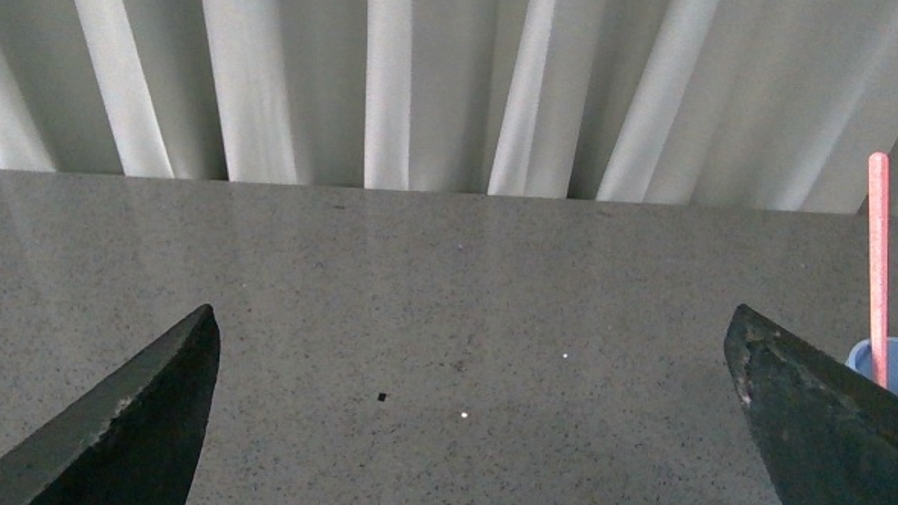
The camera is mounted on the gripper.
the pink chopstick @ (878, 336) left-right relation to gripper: right
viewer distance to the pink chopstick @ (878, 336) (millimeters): 316
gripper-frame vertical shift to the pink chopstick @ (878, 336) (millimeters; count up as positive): -151
